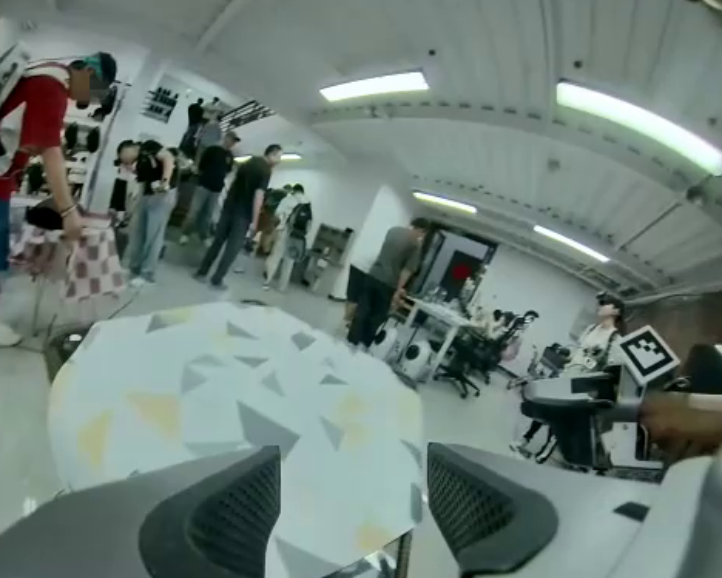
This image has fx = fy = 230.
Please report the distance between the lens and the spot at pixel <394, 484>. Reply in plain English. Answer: Somewhere near 0.27 metres.
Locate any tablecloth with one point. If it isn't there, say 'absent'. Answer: <242, 395>
